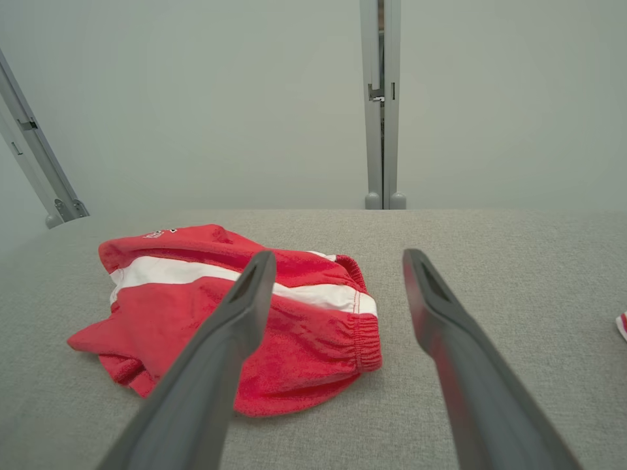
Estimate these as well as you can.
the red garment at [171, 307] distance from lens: 264 mm
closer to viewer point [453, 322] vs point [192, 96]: Point [453, 322]
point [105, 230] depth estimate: 547 mm
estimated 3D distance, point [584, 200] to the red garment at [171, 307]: 900 mm
